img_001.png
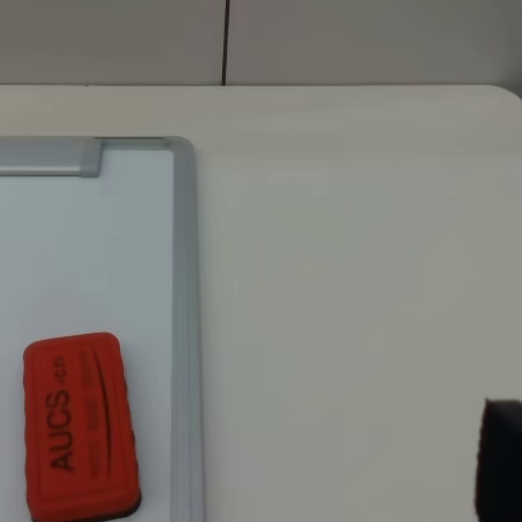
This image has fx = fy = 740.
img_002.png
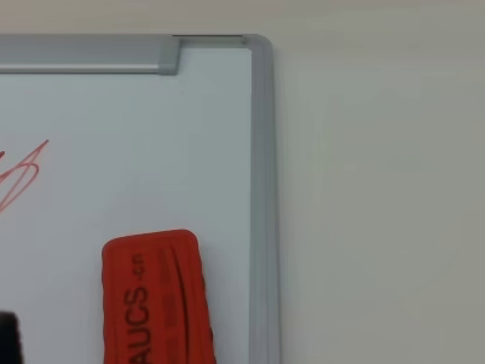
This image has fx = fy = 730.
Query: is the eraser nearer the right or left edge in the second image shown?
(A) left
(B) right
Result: (A)
